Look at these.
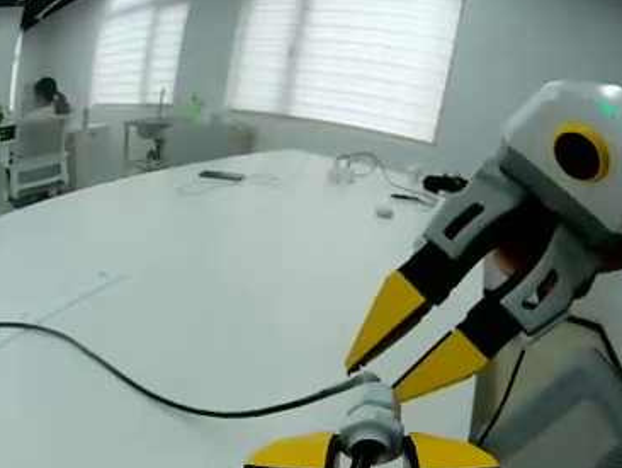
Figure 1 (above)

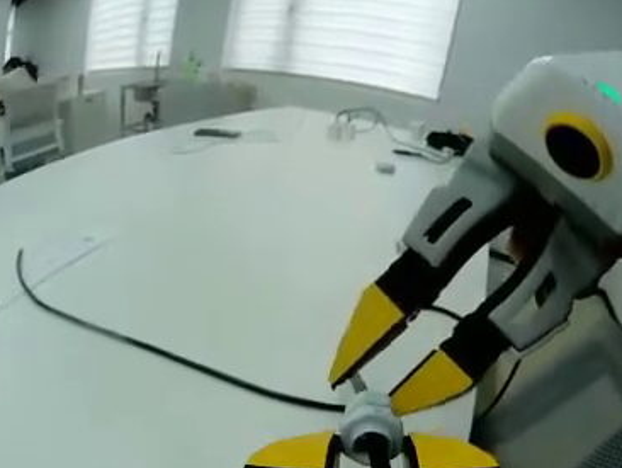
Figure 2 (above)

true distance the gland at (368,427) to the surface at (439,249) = 0.08 metres.
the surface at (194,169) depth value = 0.89 metres.
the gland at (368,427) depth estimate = 0.10 metres.
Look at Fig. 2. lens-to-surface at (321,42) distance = 2.38 metres.
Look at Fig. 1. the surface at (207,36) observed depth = 2.90 metres.
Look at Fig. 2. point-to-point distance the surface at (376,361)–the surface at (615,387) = 0.25 metres.
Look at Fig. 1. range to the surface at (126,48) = 3.41 metres.
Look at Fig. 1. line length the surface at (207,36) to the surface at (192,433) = 3.40 metres.
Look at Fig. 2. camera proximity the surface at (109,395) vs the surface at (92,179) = The surface at (109,395).
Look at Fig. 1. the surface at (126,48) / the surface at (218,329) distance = 4.28 metres.
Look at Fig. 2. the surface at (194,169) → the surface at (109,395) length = 0.69 metres.
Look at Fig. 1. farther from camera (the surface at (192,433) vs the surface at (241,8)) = The surface at (241,8).
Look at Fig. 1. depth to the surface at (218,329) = 0.48 metres.
